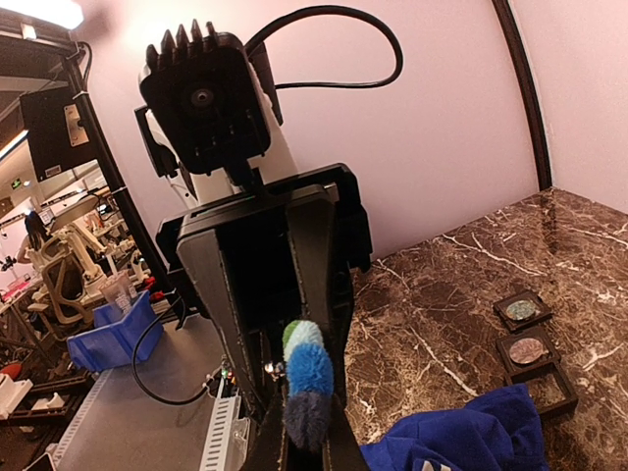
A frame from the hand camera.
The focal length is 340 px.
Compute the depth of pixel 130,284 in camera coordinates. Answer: 713 millimeters
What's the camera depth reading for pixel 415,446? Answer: 181 millimeters
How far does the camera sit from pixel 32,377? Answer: 2183 millimeters
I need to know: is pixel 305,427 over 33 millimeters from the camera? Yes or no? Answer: Yes
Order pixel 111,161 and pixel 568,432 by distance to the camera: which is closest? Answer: Pixel 568,432
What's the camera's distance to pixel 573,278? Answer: 410 millimeters
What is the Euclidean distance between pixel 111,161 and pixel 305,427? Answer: 793 millimeters
